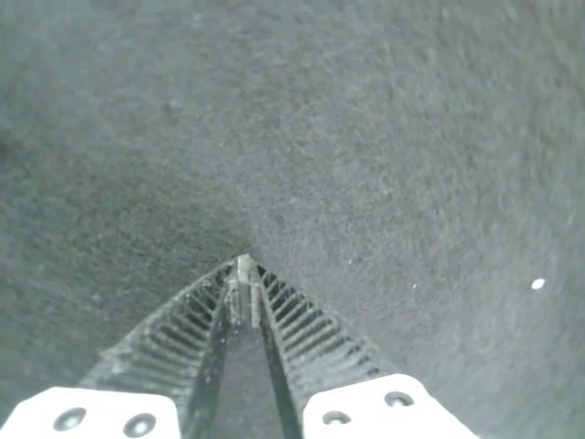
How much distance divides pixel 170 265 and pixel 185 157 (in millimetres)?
30

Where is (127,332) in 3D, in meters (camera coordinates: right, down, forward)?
(-0.044, 0.034, 0.118)

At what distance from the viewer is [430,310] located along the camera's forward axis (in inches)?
4.81

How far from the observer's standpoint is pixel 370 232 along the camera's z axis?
0.119m

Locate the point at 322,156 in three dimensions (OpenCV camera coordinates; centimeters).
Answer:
(1.1, -1.6, 11.6)

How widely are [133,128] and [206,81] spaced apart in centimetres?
2.3

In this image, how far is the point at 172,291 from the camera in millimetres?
117

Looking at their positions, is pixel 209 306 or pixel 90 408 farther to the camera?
pixel 209 306

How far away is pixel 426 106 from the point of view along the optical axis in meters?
0.116

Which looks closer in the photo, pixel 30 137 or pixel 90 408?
pixel 90 408

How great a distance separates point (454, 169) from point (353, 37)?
0.152 ft

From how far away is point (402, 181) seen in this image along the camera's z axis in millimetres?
118

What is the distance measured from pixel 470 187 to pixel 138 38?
0.100 meters

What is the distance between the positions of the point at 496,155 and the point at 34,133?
127mm

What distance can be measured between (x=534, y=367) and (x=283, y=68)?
11.6 centimetres

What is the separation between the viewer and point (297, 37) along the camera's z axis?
112 millimetres

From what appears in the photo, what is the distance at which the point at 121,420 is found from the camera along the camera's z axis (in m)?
0.069

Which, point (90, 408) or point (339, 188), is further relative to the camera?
point (339, 188)

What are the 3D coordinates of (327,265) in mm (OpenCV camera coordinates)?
(13, 15, 119)

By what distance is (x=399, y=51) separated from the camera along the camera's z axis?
0.114 meters

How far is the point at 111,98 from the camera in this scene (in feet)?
0.363
